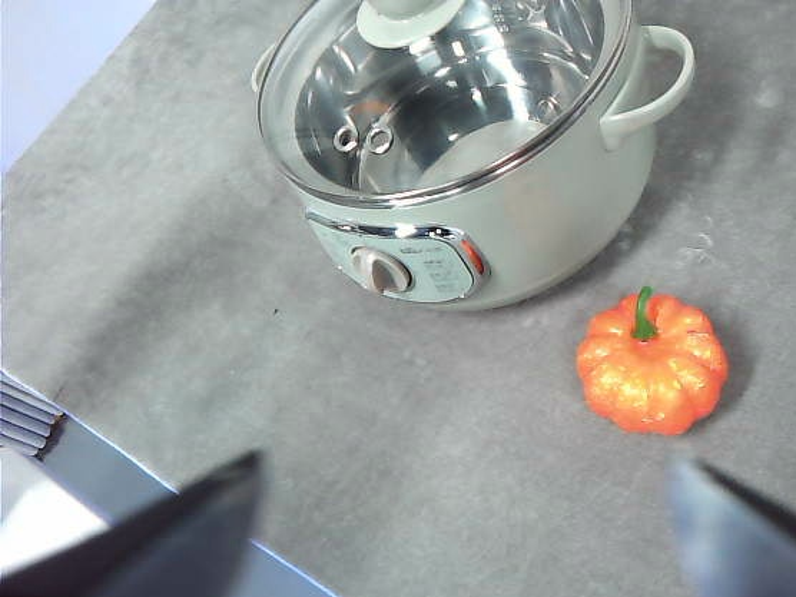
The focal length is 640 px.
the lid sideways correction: Left: 2.0 centimetres
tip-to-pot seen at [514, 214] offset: Right: 2.6 centimetres; up: 0.8 centimetres; forward: 24.7 centimetres
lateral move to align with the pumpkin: Right: 10.1 centimetres
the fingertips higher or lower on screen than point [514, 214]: Lower
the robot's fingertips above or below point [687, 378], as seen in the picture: Below
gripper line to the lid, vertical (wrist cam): Up: 7.6 centimetres
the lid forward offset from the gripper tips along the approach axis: 43.2 centimetres
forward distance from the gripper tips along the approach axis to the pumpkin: 20.9 centimetres
